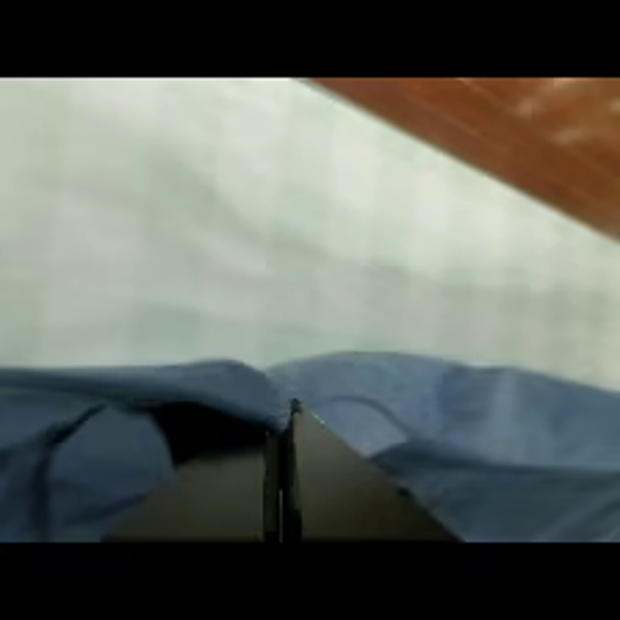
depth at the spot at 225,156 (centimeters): 32.7
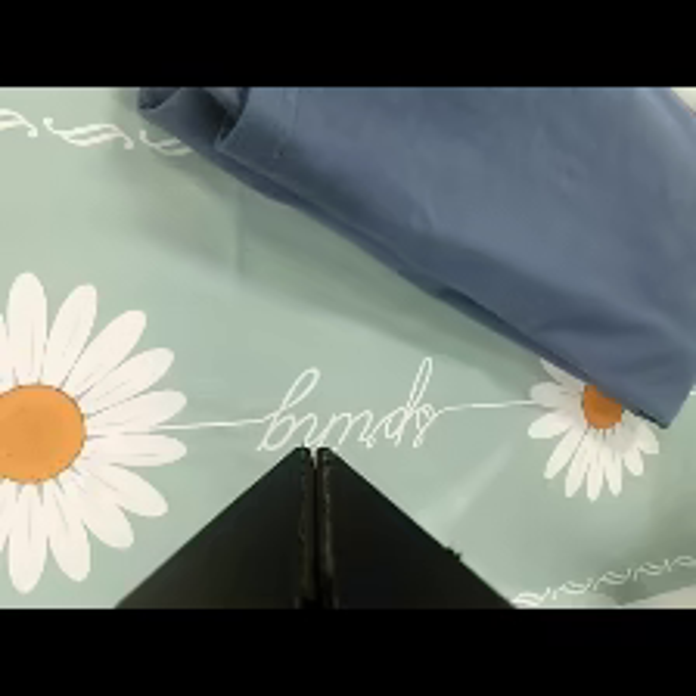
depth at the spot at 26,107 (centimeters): 27.1
